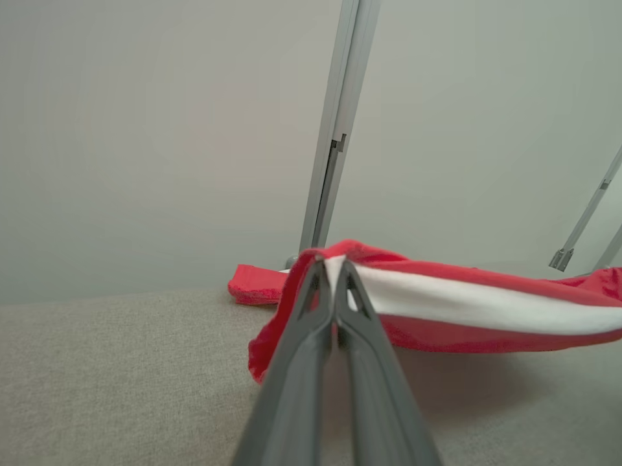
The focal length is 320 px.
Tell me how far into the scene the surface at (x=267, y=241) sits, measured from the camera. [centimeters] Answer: 65.2 cm.
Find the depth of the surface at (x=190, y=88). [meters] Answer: Around 0.479 m.
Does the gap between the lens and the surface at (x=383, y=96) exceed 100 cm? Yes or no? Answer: no
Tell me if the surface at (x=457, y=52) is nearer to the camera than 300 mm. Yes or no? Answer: no
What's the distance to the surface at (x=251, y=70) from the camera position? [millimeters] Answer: 496 mm or so.
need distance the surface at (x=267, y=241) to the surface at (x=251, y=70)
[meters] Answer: It comes to 0.309 m.
